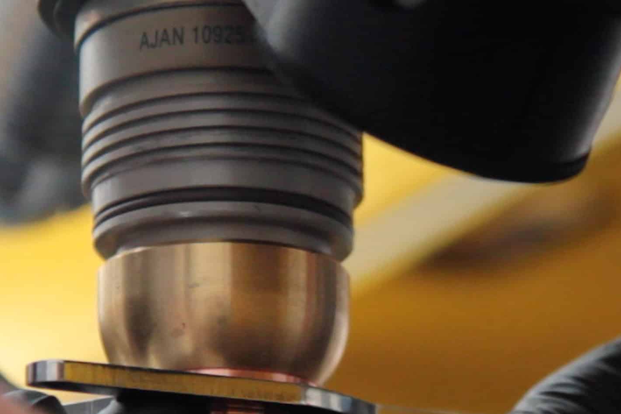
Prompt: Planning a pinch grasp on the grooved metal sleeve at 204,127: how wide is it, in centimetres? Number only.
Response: 4.8

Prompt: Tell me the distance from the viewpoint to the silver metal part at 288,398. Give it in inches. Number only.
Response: 13.7

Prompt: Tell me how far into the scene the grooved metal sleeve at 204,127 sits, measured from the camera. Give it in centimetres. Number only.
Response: 36.5

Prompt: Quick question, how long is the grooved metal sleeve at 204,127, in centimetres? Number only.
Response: 7.1

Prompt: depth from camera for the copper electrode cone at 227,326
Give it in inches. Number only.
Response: 14.4

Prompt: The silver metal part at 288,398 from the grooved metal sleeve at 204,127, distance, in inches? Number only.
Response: 2.3

